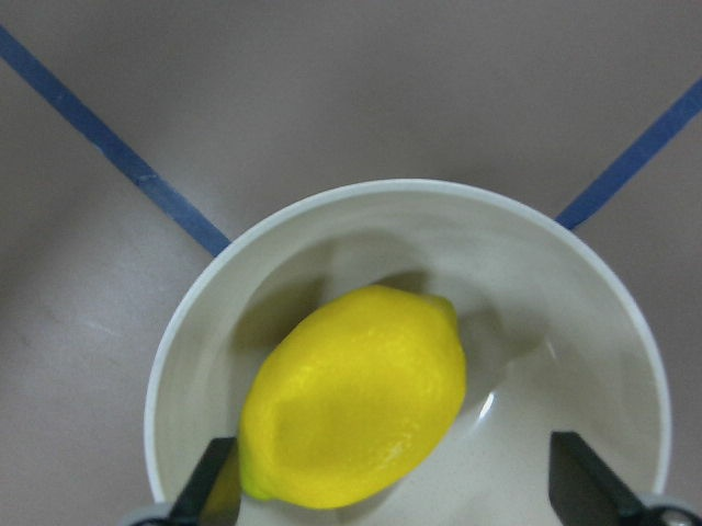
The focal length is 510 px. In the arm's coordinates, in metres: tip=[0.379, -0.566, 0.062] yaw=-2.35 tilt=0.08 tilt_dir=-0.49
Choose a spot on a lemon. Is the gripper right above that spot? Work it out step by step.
Lemon: pixel (353, 399)
Where the gripper would land: (390, 439)
Gap right in the image: about -0.011 m
Gap up in the image: about 0.014 m
Image right, in the arm's axes = (cos(yaw), sin(yaw)) = (cos(-2.35), sin(-2.35)) = (-0.703, -0.711)
Image up, in the arm's axes = (-sin(yaw), cos(yaw)) = (0.711, -0.703)
Move = gap right * image right + gap up * image up = -0.011 * (-0.703, -0.711) + 0.014 * (0.711, -0.703) = (0.018, -0.002) m
Goal = tip + move = (0.379, -0.566) + (0.018, -0.002) = (0.397, -0.568) m
Length of the move = sqrt(0.018^2 + (-0.002)^2) = 0.018 m
Lined up (within 0.02 m)? 0.018 < 0.02, so yes
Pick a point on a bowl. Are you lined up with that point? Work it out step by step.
Bowl: pixel (527, 279)
Where the gripper would land: (390, 439)
Gap right in the image: about 0.051 m
Gap up in the image: about 0.050 m
Image right, in the arm's axes = (cos(yaw), sin(yaw)) = (cos(-2.35), sin(-2.35)) = (-0.703, -0.711)
Image up, in the arm's axes = (-sin(yaw), cos(yaw)) = (0.711, -0.703)
Move = gap right * image right + gap up * image up = 0.051 * (-0.703, -0.711) + 0.050 * (0.711, -0.703) = (0.000, -0.071) m
Goal = tip + move = (0.379, -0.566) + (0.000, -0.071) = (0.379, -0.637) m
Length of the move = sqrt(0.000^2 + (-0.071)^2) = 0.071 m
Lined up (within 0.02 m)? 0.071 >= 0.02, so no
